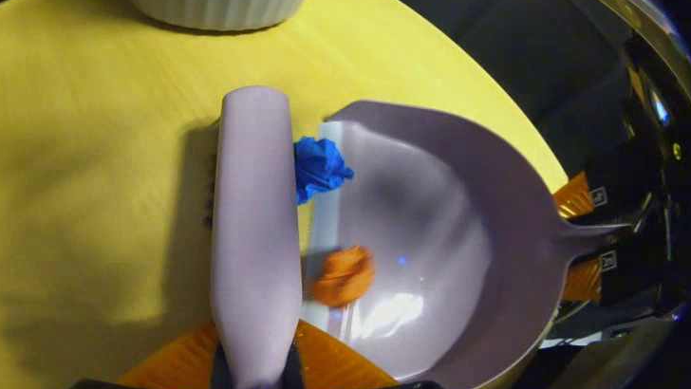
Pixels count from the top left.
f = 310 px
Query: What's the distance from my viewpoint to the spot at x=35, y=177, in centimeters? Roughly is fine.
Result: 13
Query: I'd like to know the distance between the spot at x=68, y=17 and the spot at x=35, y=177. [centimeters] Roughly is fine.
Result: 24
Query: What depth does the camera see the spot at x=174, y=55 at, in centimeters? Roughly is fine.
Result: 22
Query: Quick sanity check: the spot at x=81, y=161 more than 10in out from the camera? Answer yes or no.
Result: No
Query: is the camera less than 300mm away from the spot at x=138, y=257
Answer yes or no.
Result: Yes
